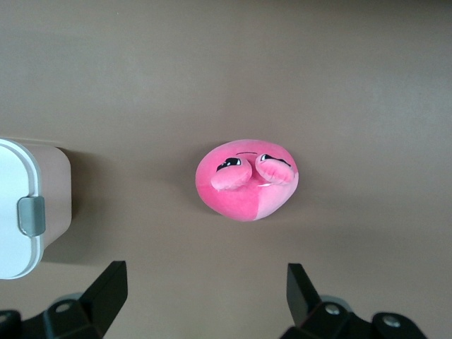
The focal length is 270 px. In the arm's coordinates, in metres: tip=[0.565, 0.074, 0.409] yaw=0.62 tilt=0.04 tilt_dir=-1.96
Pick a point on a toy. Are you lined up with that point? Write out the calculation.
Toy: at (247, 176)
Spot straight below the gripper: (223, 192)
Error right in the picture ≈ 0.033 m
Error up in the picture ≈ 0.021 m
Picture right, in the arm's axes = (cos(yaw), sin(yaw)) = (cos(0.62), sin(0.62)) = (0.814, 0.581)
Picture up, in the arm's axes = (-sin(yaw), cos(yaw)) = (-0.581, 0.814)
Move = error right × picture right + error up × picture up = 0.033 × (0.814, 0.581) + 0.021 × (-0.581, 0.814) = (0.015, 0.036) m
New position = tip + move = (0.565, 0.074) + (0.015, 0.036) = (0.580, 0.110) m
Length of the move = √(0.015² + 0.036²) = 0.039 m
Lined up (within 0.02 m)? 0.039 ≥ 0.02, so no
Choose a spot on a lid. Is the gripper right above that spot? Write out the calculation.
Lid: at (22, 215)
Spot straight below the gripper: (223, 192)
Error right in the picture ≈ -0.307 m
Error up in the picture ≈ -0.040 m
Picture right, in the arm's axes = (cos(yaw), sin(yaw)) = (cos(0.62), sin(0.62)) = (0.814, 0.581)
Picture up, in the arm's axes = (-sin(yaw), cos(yaw)) = (-0.581, 0.814)
Move = error right × picture right + error up × picture up = -0.307 × (0.814, 0.581) + (-0.040) × (-0.581, 0.814) = (-0.227, -0.211) m
New position = tip + move = (0.565, 0.074) + (-0.227, -0.211) = (0.338, -0.137) m
Length of the move = √((-0.227)² + (-0.211)²) = 0.310 m
Lined up (within 0.02 m)? 0.310 ≥ 0.02, so no
